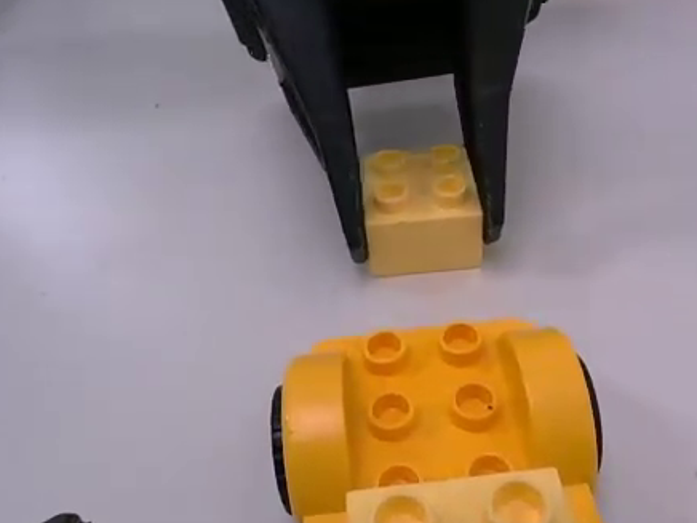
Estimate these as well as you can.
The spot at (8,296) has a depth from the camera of 19.6 cm.
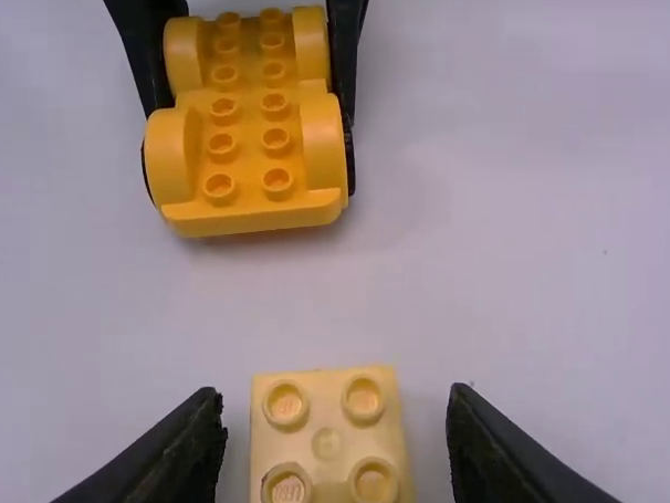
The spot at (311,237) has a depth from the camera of 14.1 cm.
